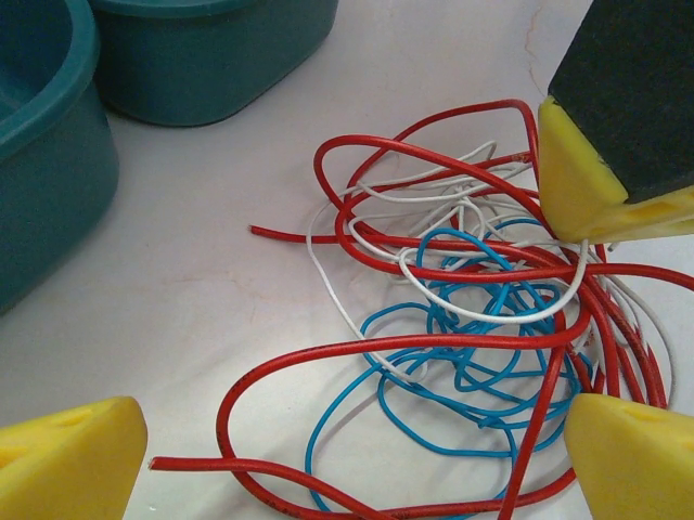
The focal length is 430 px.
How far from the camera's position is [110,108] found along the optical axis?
7.50 inches

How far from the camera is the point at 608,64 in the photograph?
0.086 m

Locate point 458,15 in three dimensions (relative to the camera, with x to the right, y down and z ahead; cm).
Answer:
(7.5, -16.5, 28.6)

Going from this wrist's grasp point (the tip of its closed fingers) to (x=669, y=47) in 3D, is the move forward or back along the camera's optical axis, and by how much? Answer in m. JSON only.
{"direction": "back", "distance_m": 0.018}

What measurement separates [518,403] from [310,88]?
0.178m

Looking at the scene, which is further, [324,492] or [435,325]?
[435,325]

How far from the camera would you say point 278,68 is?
0.667ft

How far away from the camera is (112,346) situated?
0.141 m

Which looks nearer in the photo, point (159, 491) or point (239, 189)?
point (159, 491)

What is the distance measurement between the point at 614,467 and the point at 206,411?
111 mm

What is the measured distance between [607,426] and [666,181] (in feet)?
0.154

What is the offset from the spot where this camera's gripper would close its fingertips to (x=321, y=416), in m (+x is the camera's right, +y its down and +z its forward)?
(-0.010, 0.017, 0.046)

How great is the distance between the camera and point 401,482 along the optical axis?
134 mm

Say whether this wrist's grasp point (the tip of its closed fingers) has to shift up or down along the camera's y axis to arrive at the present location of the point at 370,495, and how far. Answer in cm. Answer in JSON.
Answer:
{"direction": "down", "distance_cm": 3.8}

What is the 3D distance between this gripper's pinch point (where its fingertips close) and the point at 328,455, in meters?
0.050

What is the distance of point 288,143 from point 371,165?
0.040 m

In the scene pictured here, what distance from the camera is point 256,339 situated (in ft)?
0.493

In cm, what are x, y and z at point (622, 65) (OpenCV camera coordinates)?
(5.5, -3.8, 8.4)

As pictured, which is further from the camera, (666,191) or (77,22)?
(77,22)

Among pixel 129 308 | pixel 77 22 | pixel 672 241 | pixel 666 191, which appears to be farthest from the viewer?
pixel 672 241

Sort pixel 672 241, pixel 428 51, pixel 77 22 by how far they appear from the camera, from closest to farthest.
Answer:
1. pixel 77 22
2. pixel 672 241
3. pixel 428 51

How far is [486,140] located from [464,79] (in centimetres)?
4.9

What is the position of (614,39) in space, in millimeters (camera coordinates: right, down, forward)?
(54, -44, 85)

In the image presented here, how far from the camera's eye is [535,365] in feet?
0.532

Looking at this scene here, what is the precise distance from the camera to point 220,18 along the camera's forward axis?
0.481ft

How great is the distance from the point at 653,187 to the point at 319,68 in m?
0.191

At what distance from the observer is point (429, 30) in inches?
10.63
